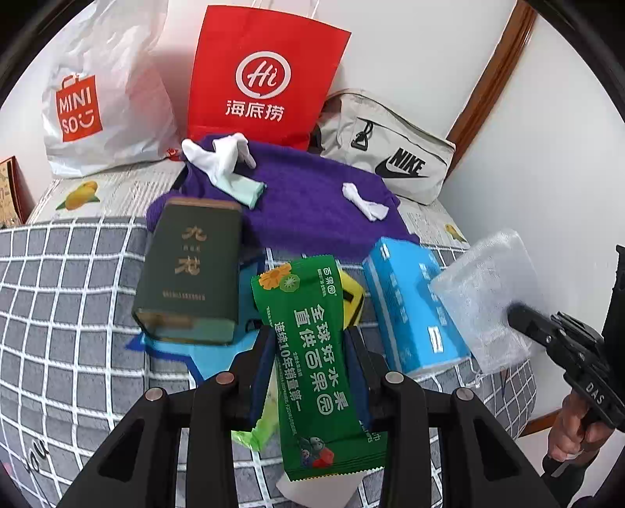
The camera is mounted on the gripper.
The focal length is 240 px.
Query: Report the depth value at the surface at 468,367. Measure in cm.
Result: 25.5 cm.
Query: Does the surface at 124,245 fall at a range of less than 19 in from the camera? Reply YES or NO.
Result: YES.
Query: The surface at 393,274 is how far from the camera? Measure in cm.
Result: 24.4 cm.
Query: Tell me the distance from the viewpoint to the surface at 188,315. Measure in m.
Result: 0.143 m.
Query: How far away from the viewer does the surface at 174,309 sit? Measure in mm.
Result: 141 mm.
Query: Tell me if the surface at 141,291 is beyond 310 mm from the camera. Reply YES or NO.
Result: NO.
